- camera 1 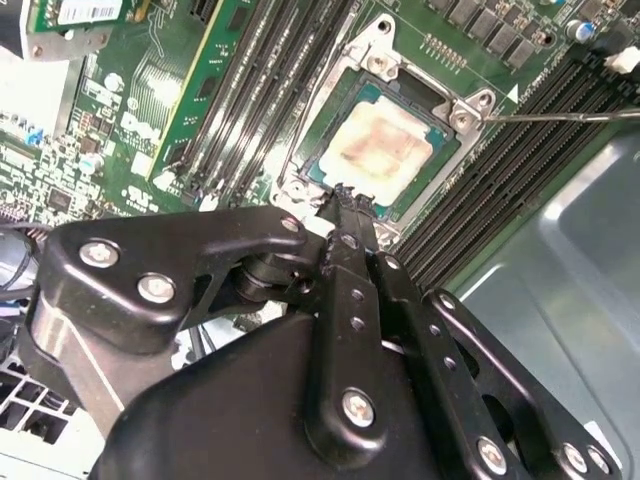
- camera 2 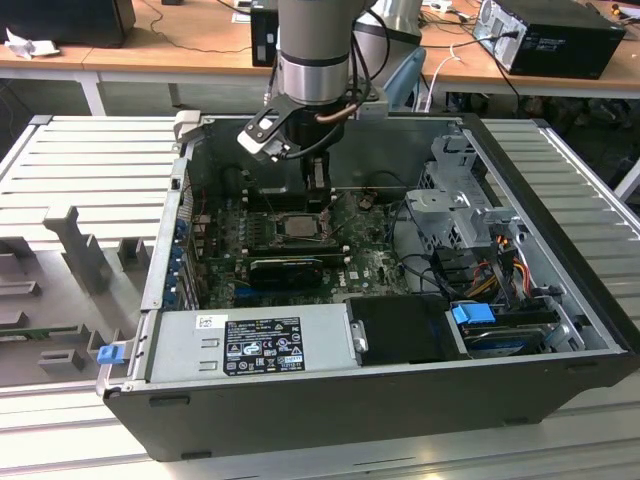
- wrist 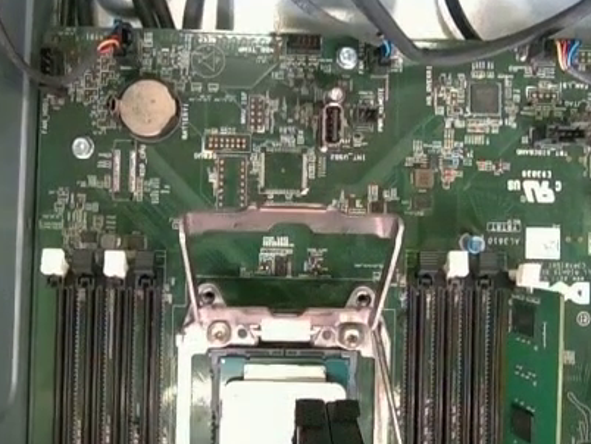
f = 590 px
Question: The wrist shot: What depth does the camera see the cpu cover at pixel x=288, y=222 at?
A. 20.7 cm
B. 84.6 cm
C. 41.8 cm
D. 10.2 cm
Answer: A. 20.7 cm

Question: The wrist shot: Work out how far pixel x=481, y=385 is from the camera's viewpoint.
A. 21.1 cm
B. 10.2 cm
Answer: A. 21.1 cm

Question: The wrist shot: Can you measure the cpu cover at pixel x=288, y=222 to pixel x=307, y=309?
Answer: 3.2 cm

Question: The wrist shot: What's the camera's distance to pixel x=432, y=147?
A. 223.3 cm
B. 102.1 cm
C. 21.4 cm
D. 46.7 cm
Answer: C. 21.4 cm

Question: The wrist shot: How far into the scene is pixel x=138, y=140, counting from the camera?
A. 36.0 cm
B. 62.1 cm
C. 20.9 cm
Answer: C. 20.9 cm

